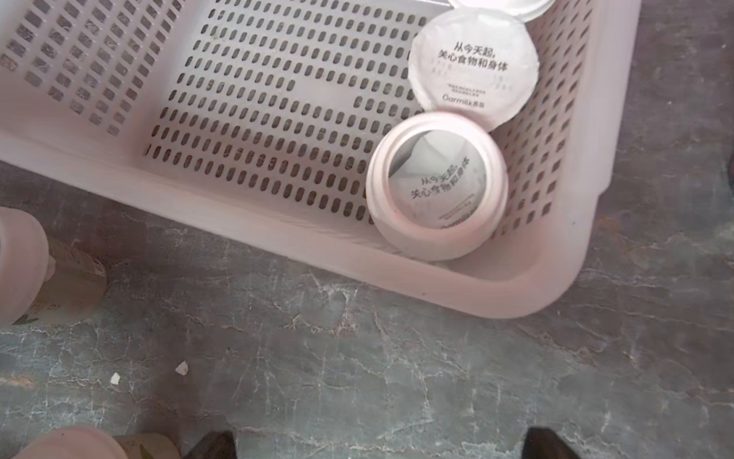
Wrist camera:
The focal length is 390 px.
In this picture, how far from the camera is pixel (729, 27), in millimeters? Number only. 289
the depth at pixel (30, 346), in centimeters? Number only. 28.4
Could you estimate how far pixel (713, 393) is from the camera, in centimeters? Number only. 22.6
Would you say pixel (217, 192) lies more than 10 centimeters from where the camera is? Yes
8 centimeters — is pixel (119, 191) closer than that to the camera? No
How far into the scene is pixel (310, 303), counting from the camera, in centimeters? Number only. 26.9
